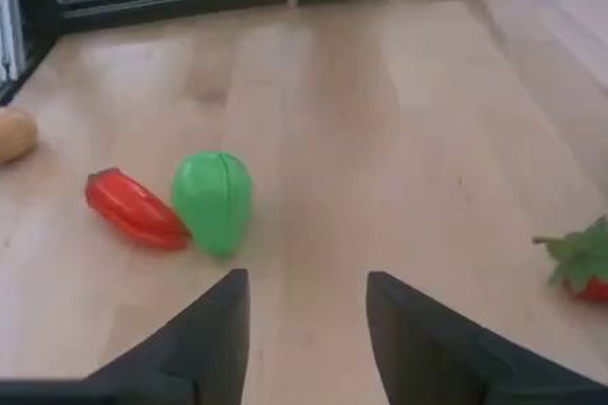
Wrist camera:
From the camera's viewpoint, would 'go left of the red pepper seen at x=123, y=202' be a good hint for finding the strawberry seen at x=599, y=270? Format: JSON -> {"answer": "no"}
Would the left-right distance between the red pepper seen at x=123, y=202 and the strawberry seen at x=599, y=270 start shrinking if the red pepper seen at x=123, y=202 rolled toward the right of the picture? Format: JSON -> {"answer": "yes"}
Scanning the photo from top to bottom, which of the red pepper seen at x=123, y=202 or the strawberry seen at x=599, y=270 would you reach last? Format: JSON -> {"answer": "the strawberry"}
